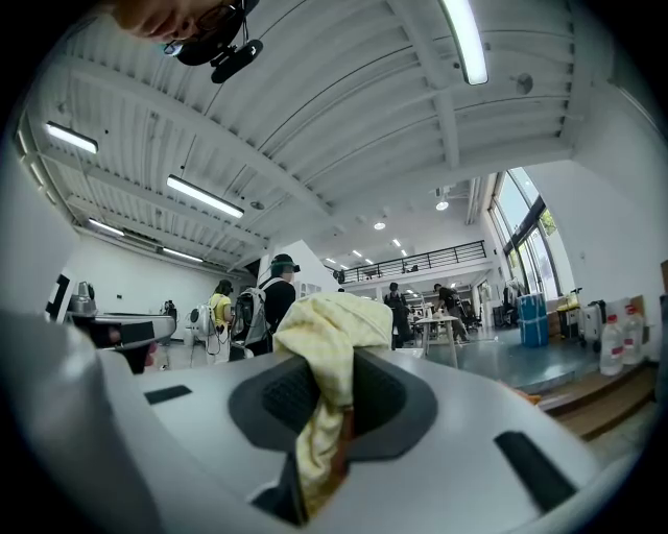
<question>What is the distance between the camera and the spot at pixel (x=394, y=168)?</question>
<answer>5.9 feet</answer>
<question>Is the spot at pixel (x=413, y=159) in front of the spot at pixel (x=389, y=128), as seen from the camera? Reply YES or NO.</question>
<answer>NO</answer>
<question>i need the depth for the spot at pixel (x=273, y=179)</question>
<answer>5.8 feet</answer>
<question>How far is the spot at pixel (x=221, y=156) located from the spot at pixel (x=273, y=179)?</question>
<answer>2.5 feet</answer>
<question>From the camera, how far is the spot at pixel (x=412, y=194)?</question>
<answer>6.2 feet</answer>
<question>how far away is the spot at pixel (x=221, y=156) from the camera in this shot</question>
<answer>4.9 feet</answer>
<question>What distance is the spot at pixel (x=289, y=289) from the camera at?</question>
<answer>4.0 feet</answer>
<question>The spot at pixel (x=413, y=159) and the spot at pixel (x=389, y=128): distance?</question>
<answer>1.8 feet</answer>
